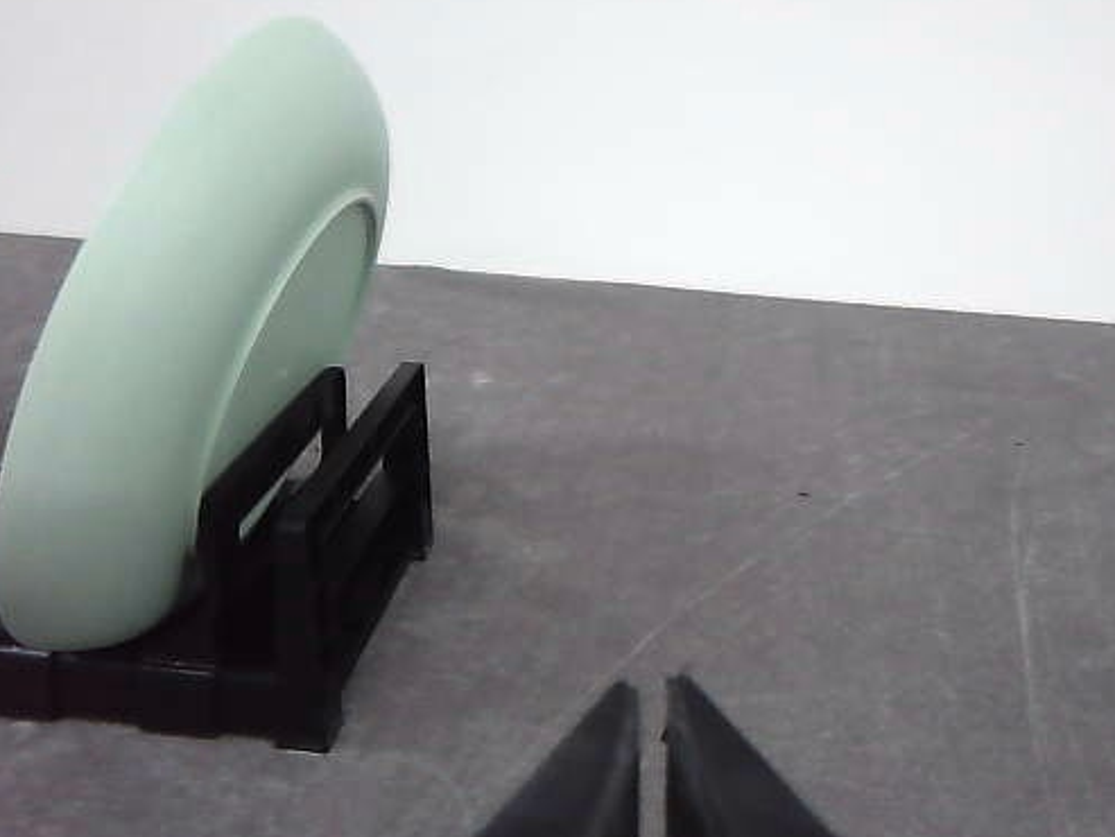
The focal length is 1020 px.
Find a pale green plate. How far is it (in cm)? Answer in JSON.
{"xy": [211, 292], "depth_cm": 23.7}
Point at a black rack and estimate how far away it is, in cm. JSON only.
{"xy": [256, 654], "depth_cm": 30.7}
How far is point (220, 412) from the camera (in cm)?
25.7
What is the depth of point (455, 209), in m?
0.691
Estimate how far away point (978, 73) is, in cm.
63.3
